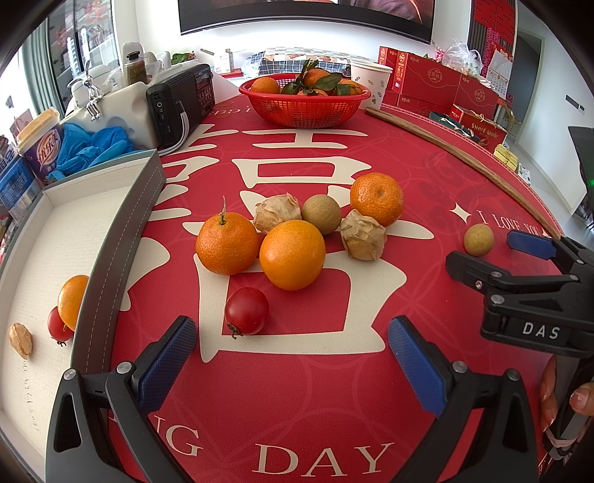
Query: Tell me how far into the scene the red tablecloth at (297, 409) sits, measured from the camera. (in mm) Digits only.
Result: 89
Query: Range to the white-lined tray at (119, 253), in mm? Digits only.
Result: 116
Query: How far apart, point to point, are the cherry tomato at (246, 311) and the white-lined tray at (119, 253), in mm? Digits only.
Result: 95
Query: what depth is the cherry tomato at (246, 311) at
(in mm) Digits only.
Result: 101
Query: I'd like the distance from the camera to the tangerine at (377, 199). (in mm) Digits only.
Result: 131
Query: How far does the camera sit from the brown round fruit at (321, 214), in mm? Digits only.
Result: 131
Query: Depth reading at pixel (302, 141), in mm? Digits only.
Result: 227
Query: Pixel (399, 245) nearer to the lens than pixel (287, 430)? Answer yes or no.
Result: No.
